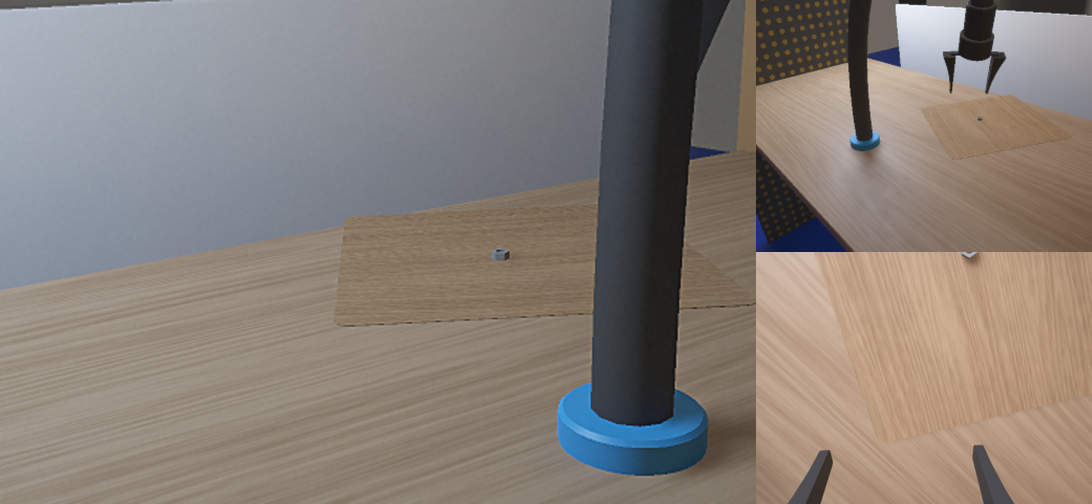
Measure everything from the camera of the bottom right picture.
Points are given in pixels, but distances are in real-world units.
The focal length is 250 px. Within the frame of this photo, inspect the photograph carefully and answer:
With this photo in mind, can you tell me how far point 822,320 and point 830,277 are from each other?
5.1 cm

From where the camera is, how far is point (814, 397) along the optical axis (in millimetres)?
328

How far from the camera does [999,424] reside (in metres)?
0.329

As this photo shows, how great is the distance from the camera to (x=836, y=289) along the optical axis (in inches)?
11.59

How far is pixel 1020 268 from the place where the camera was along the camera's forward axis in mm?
284

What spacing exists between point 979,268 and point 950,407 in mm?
170

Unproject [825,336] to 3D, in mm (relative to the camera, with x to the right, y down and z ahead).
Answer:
(-123, -51, 309)

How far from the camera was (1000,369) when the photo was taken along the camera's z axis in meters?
0.311

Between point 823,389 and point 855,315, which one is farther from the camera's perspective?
point 823,389

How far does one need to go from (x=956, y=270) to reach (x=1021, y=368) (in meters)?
0.141

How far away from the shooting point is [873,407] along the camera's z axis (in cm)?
32.8

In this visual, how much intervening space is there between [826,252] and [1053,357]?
29.4 cm

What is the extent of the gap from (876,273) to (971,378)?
168 mm

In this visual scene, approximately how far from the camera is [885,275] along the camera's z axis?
0.949 feet

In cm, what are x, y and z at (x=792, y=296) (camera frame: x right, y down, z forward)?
(-15.9, -9.8, 29.9)

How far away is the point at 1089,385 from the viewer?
312 millimetres

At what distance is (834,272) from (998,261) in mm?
188

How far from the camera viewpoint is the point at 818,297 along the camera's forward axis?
0.298m

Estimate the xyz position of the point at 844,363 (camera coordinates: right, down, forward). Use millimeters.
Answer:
(-101, -18, 316)
